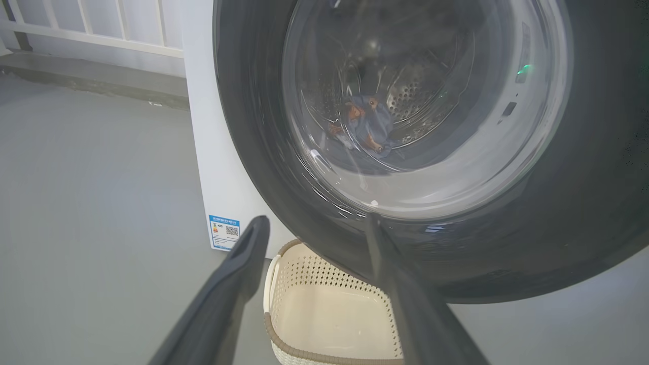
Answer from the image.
Which has more distance from the camera: the spot at [229, 160] or the spot at [185, 258]?
spot at [185, 258]
From where this photo was taken, how far away is the spot at [106, 278]? I need it in inches. No need to be exact. Just the number.
19
how far apart the spot at [498, 47] and the clothes at pixel [372, 124]
I need it in inches. No need to be exact. Just the number.
8
Between the spot at [319, 331] and the spot at [229, 160], how far is it? I need it in inches. No need to be exact. Just the number.
15
Tell me the distance between the camera and the clothes at pixel [372, 124]. I need it in inches. No need to be exact. Just the number.
18
the depth at the spot at [93, 343]? I need it in inches. No need to be exact. Just the number.
16
Judging from the image, how far is the spot at [401, 141] from the spot at [93, 343]? I need it in inches. No need to be exact. Just the number.
25
Of the spot at [498, 47] and the spot at [401, 141], is the latter farther from the camera?
Yep.
